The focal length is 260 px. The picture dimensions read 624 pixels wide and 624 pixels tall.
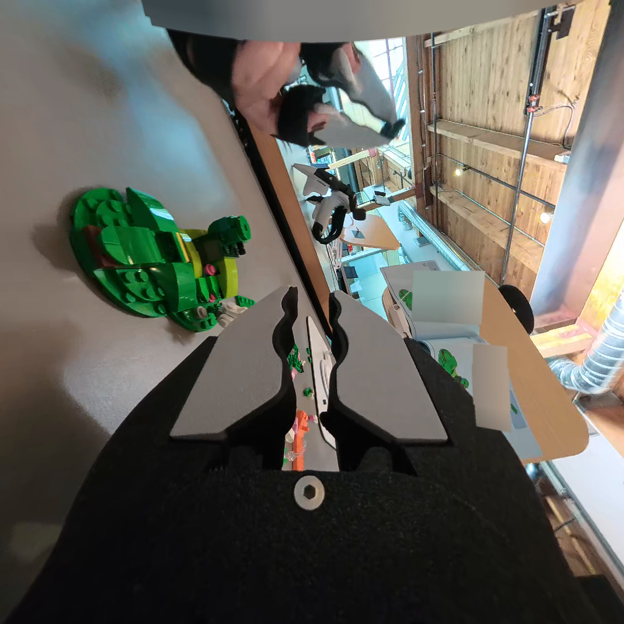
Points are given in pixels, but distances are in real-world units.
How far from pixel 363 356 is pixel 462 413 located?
31mm

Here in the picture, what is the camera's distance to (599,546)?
2516 millimetres

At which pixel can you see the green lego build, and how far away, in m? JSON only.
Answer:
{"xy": [152, 260], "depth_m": 0.119}

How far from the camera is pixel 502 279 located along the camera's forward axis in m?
4.059

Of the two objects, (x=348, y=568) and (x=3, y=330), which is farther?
(x=3, y=330)

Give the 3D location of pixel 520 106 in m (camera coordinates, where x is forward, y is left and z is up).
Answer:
(3.324, -2.643, 2.606)

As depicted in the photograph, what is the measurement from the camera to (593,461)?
2858mm

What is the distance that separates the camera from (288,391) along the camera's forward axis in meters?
0.075

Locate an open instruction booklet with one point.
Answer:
[445,337]

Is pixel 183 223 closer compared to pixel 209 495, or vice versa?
pixel 209 495

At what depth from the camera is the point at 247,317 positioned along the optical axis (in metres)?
0.103

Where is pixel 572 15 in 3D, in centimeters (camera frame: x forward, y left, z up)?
(224.4, -223.6, 254.5)

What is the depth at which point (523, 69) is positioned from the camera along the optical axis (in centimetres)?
310.1

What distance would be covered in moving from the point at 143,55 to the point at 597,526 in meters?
4.370

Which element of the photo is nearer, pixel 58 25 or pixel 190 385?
pixel 190 385

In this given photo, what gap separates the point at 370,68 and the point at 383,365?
227mm

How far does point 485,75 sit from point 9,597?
18.494 ft

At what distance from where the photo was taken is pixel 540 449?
0.371 metres

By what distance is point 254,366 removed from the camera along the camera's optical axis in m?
0.082
